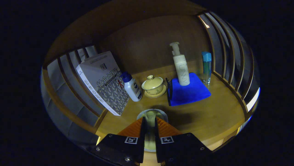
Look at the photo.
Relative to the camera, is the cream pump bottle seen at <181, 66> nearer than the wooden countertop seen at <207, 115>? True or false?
False.
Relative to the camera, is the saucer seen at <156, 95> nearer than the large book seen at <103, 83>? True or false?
False.
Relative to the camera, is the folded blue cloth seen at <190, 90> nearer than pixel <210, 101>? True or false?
False.
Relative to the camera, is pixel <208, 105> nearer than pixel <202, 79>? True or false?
True.
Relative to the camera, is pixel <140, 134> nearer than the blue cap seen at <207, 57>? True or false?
True.
